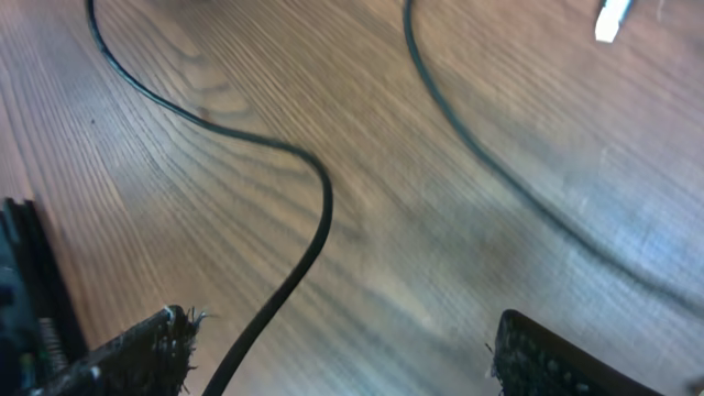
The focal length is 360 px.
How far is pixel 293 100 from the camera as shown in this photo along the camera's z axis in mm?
217

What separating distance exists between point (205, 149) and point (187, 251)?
6.8 centimetres

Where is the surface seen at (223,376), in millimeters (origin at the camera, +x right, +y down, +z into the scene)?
(-71, 103, 201)

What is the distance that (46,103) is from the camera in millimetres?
332

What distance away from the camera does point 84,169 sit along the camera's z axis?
0.955 feet

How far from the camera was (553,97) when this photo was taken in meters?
0.16

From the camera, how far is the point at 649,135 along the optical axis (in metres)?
0.14

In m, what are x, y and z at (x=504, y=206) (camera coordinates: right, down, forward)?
(0.070, 0.005, 0.160)

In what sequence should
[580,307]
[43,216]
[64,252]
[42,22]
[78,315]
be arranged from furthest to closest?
[42,22], [43,216], [64,252], [78,315], [580,307]

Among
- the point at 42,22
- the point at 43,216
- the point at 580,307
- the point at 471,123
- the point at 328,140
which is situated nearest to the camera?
the point at 580,307

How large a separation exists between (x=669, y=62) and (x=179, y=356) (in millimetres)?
206

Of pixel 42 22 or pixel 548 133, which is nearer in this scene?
pixel 548 133

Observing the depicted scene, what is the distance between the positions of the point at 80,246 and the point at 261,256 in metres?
0.17

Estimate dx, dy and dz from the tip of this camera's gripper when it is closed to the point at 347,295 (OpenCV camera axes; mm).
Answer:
(-1, 16, 87)

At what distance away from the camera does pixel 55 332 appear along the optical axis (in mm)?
239

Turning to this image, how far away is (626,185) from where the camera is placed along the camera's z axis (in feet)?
0.47

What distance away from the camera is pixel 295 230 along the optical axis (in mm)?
200

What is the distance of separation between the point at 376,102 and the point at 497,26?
0.228 feet

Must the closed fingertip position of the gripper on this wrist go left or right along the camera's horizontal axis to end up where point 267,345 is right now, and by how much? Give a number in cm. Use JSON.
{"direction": "left", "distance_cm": 4.4}

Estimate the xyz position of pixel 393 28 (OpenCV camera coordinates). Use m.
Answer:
(0.025, -0.094, 0.198)

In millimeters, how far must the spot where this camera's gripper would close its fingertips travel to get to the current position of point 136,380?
49

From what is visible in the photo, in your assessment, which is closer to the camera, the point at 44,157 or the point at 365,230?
the point at 365,230

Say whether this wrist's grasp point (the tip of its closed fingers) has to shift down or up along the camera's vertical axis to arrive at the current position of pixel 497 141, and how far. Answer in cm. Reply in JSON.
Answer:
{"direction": "up", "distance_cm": 6.0}

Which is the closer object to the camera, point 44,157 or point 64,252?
point 64,252

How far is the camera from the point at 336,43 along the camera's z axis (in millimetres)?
212

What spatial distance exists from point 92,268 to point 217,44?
190mm

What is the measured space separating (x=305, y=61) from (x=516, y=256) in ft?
0.53
